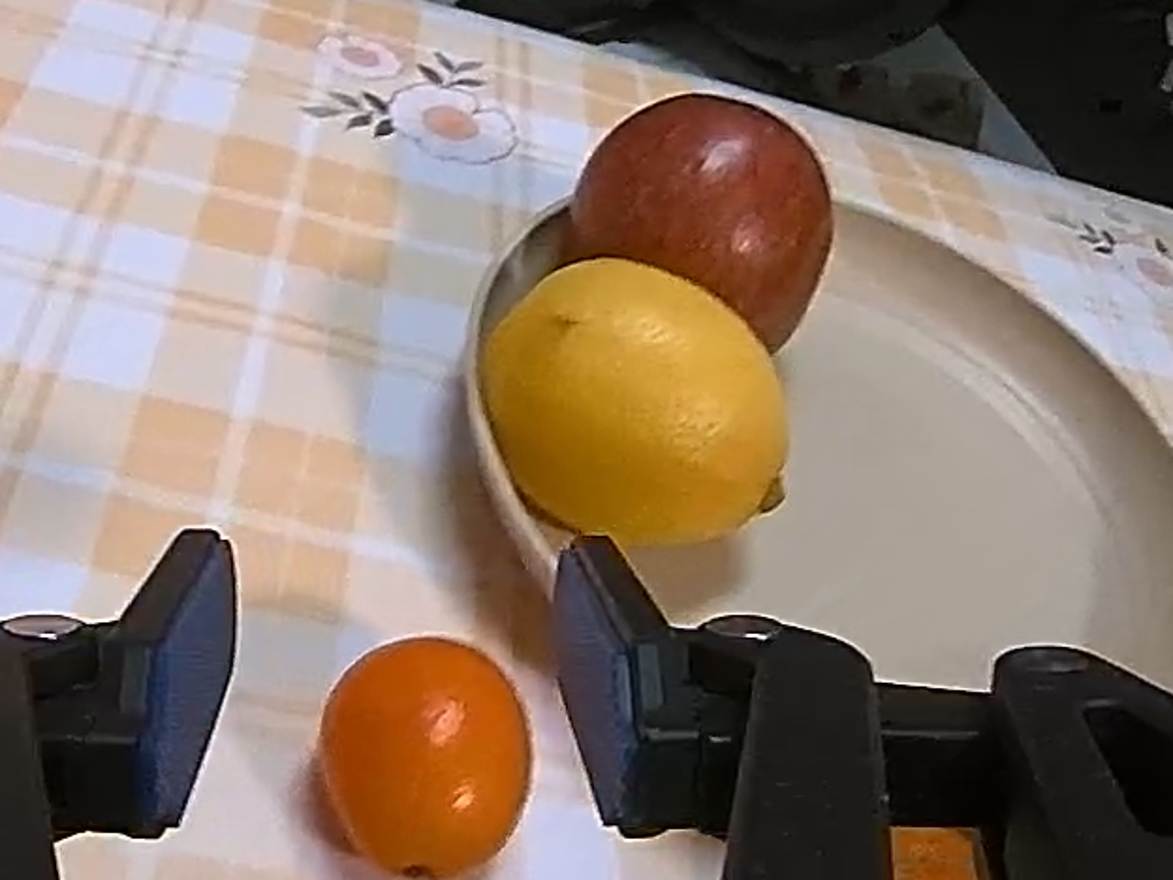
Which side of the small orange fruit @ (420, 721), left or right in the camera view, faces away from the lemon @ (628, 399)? Left.
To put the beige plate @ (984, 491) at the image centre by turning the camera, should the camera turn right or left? Right.
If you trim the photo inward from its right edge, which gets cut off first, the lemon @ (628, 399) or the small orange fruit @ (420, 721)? The lemon.
